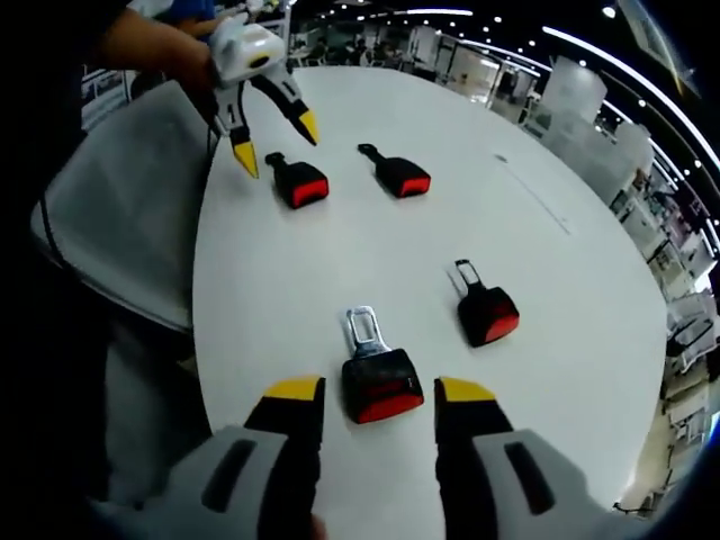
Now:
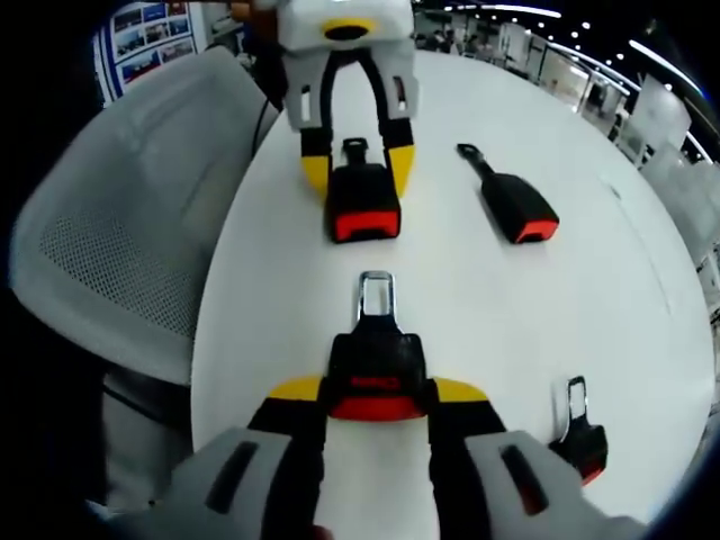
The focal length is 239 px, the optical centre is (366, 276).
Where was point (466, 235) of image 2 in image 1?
[365, 198]
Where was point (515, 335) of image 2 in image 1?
[408, 246]
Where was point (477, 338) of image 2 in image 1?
[381, 249]
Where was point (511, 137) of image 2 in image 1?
[402, 133]
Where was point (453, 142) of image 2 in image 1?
[355, 143]
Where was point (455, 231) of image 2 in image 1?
[357, 197]
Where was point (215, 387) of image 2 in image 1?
[213, 317]
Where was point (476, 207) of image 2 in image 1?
[372, 183]
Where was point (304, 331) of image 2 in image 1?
[271, 264]
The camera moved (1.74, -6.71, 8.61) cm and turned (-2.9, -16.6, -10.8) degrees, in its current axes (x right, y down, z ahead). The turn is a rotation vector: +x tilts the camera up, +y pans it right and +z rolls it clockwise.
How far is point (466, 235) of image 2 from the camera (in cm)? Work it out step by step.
In image 1: (365, 198)
Lens distortion: small
Corrected for the turn = (365, 198) rotated by (2.9, 16.6, 10.8) degrees = (454, 188)
Parallax in y = 188 - 235 = -47 px
Pixels from centre = 188 - 276 = -88 px
Depth = (focal length * move down - pixels from centre * move ahead) / parallax = (239 * (-6.71) - (-88) * 8.61) / (-47) = (-1603.69 - (-757.68)) / (-47) = -846.01 / (-47) = 18.0 cm
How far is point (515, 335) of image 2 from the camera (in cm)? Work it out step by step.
In image 1: (408, 246)
Lens distortion: too large to triangulate
Depth ~ 13.2 cm
